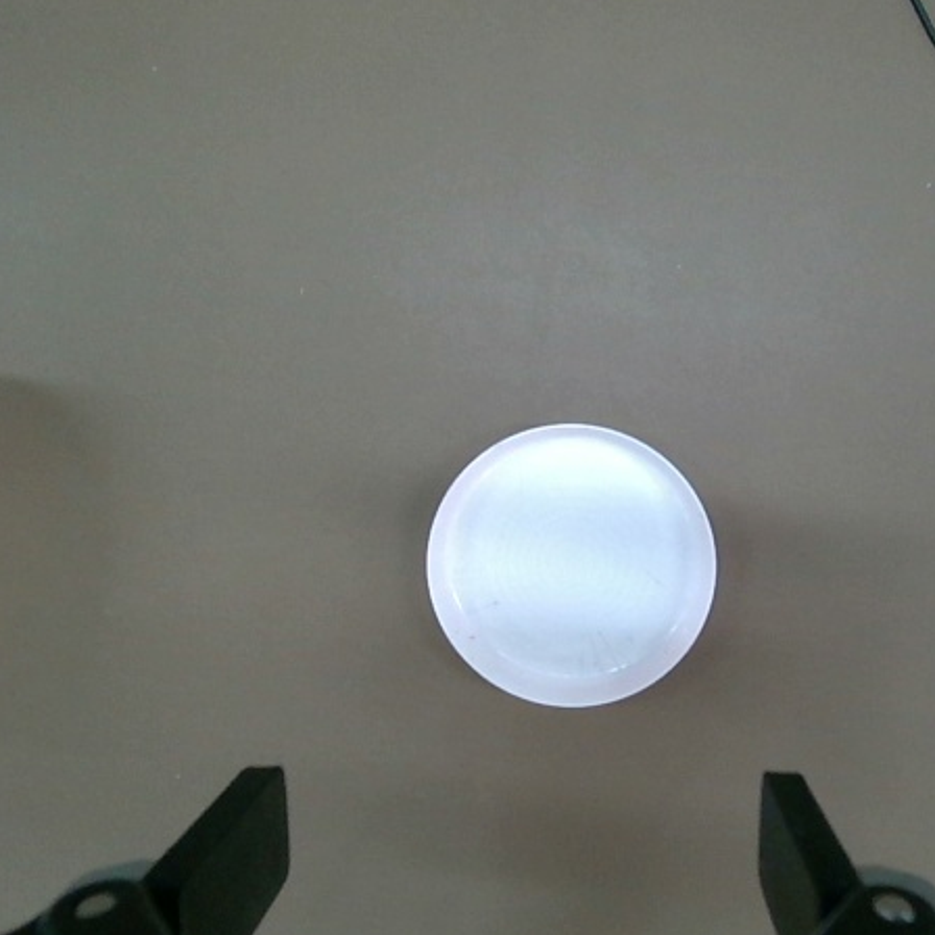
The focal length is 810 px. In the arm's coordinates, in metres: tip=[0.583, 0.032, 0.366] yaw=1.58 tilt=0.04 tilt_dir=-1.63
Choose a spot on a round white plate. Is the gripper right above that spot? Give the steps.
Round white plate: at (572, 541)
Spot straight below the gripper: (587, 526)
Offset right in the image ≈ -0.010 m
Offset up in the image ≈ -0.010 m
Image right, in the arm's axes = (cos(yaw), sin(yaw)) = (cos(1.58), sin(1.58)) = (-0.009, 1.000)
Image up, in the arm's axes = (-sin(yaw), cos(yaw)) = (-1.000, -0.009)
Move = offset right · image right + offset up · image up = -0.010 · (-0.009, 1.000) + (-0.010) · (-1.000, -0.009) = (0.010, -0.010) m
Target = tip + move = (0.583, 0.032) + (0.010, -0.010) = (0.593, 0.022) m
Distance to move = √(0.010² + (-0.010)²) = 0.014 m
Lined up (within 0.02 m)? 0.014 < 0.02, so yes
